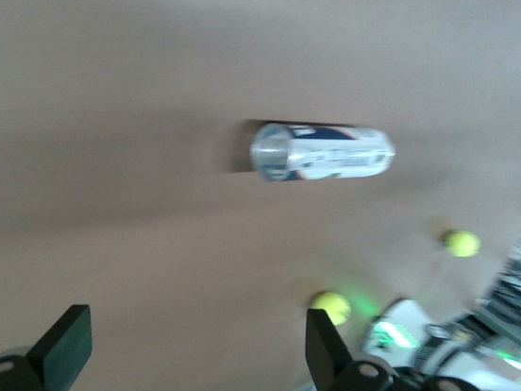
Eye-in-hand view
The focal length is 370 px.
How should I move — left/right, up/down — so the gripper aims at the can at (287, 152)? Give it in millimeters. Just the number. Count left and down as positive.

-90, -83

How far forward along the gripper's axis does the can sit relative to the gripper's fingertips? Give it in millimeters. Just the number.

295

